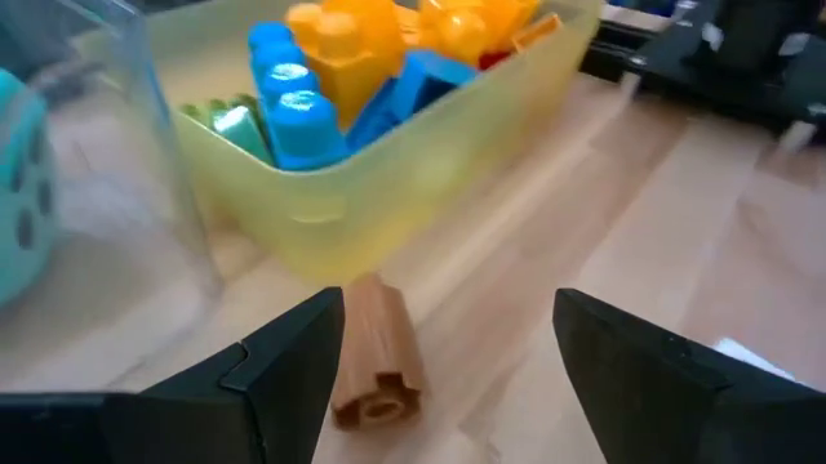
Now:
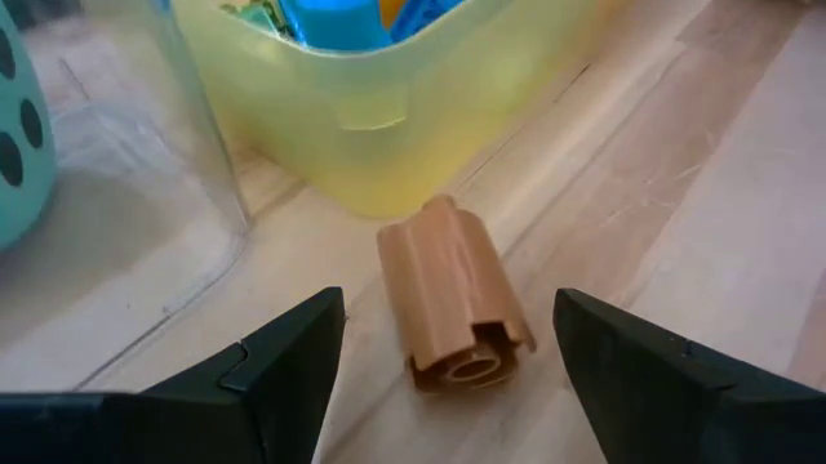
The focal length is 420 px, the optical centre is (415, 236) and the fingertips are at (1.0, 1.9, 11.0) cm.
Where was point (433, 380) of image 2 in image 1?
[349, 418]
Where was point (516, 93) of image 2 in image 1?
[447, 187]
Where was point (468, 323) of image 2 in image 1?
[374, 373]
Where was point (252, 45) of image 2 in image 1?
[231, 156]
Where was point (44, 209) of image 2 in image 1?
[44, 268]
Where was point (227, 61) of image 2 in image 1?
[212, 161]
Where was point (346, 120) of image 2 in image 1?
[299, 215]
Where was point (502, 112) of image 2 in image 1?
[435, 202]
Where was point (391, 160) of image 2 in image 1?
[335, 243]
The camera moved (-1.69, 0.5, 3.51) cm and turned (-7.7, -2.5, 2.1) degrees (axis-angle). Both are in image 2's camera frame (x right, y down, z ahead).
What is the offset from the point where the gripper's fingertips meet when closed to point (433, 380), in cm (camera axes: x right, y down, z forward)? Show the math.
Match in image 1: (349, 418)
Lens distortion: small
With the camera's turn undone = (349, 418) rotated by (7.7, 2.5, -2.1) degrees = (376, 355)
Shift in x = 376 − 433 = -57 px
Pixels from centre = 376 − 415 = -39 px
Depth = (focal length × move right − pixels from centre × move ahead) ÷ shift = (420 × (-1.69) − (-39) × 3.51) ÷ (-57) = (-709.8 − (-136.89)) ÷ (-57) = -572.91 ÷ (-57) = 10.1 cm
Right of the camera = (x − centre x) × depth ÷ focal length = (433 − 415) × 10.1 ÷ 420 = 0.4 cm
Down from the camera = (y − centre y) × depth ÷ focal length = (380 − 236) × 10.1 ÷ 420 = 3.5 cm
From the fingertips = (right, down, depth) − fingertips = (0.4, 3.5, 10.1) − (1.0, 1.9, 11.0) = (-0.6, 1.6, -0.9) cm
If I closed now, would that point be between the fingertips? maybe
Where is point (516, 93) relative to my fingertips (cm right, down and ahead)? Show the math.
Match in image 1: (447, 187)
Lens distortion: small
With the camera's turn undone = (447, 187) rotated by (7.7, 2.5, -2.1) degrees = (464, 127)
Shift in x = 464 − 516 = -52 px
Pixels from centre = 464 − 415 = 49 px
Depth = (focal length × move right − pixels from centre × move ahead) ÷ shift = (420 × (-1.69) − 49 × 3.51) ÷ (-52) = (-709.8 − 171.99) ÷ (-52) = -881.79 ÷ (-52) = 17.0 cm
Right of the camera = (x − centre x) × depth ÷ focal length = (516 − 415) × 17.0 ÷ 420 = 4.1 cm
Down from the camera = (y − centre y) × depth ÷ focal length = (93 − 236) × 17.0 ÷ 420 = -5.8 cm
From the fingertips = (right, down, depth) − fingertips = (4.1, -5.8, 17.0) − (1.0, 1.9, 11.0) = (3.1, -7.7, 6.0) cm
If I closed now, would that point be between the fingertips? no
